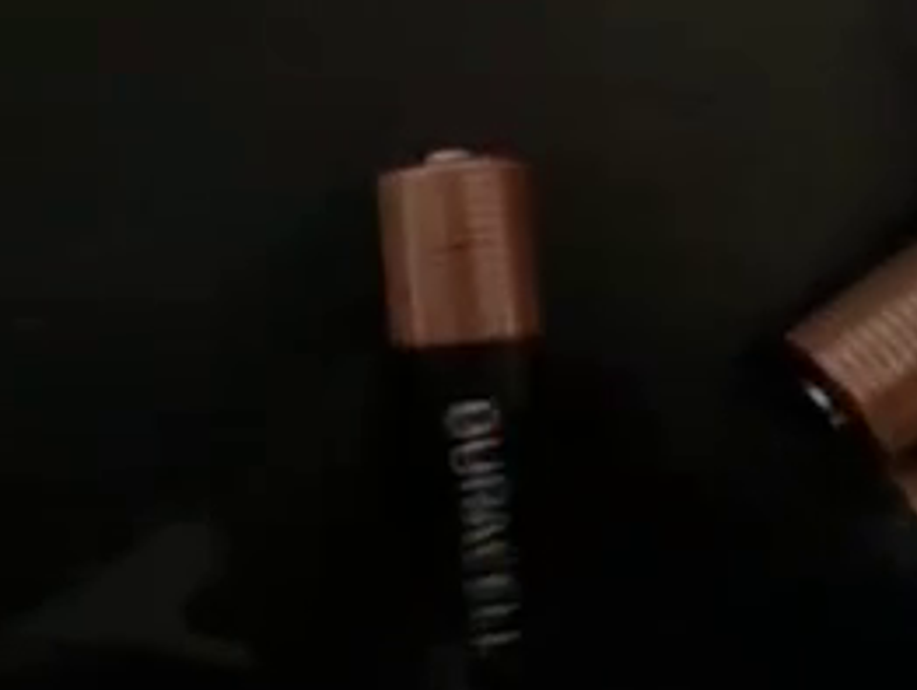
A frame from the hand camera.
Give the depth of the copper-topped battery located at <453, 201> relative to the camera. It's about 0.100 m away.
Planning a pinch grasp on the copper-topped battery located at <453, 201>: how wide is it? 0.013 m
